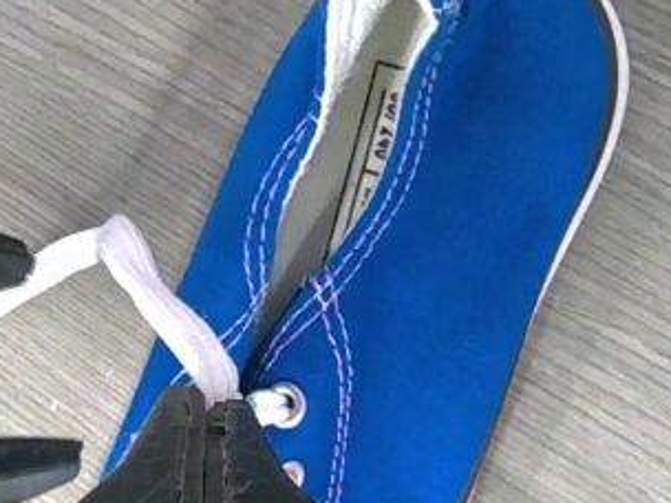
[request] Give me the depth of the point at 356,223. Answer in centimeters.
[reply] 19.1 centimeters
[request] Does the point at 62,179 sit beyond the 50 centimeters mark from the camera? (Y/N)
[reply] N
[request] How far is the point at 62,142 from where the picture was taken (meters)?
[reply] 0.254 meters
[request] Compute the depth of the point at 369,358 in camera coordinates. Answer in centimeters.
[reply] 20.3 centimeters
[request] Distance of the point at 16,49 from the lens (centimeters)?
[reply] 25.2 centimeters
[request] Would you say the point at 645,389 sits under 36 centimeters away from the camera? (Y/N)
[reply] Y
